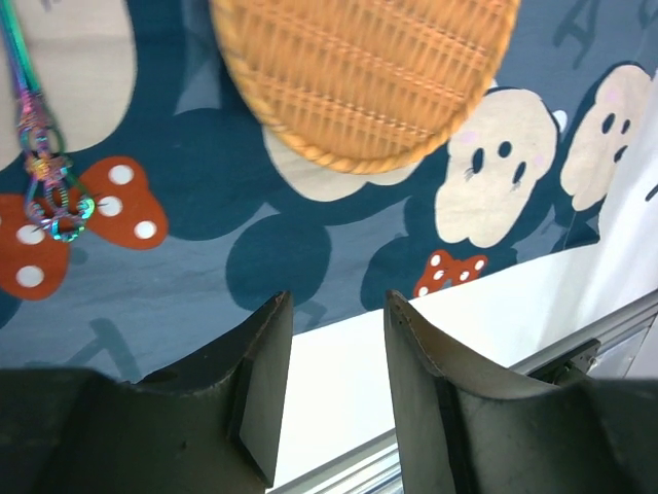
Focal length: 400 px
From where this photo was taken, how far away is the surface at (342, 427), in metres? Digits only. 0.382
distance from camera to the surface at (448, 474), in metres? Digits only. 0.067
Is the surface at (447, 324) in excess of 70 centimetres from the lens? no
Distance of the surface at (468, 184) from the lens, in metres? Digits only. 0.309
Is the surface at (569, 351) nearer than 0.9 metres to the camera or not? yes
